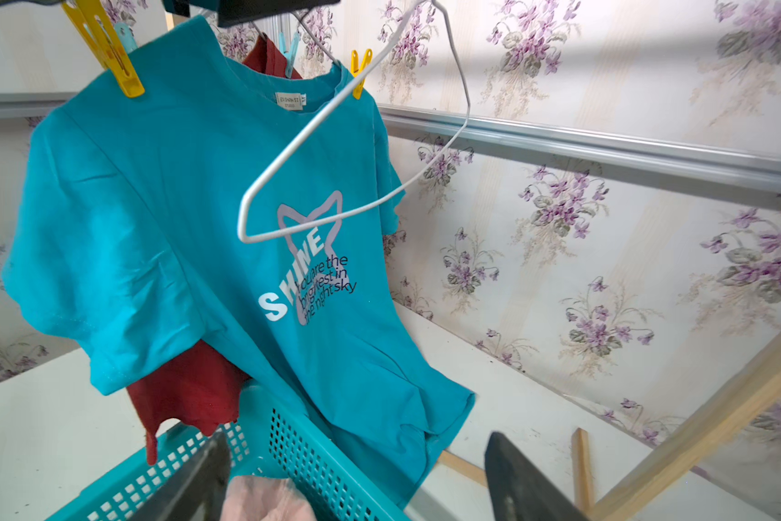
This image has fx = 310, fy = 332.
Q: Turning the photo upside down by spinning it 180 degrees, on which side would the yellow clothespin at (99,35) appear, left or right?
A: Right
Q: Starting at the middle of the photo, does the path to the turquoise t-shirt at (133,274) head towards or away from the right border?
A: Away from
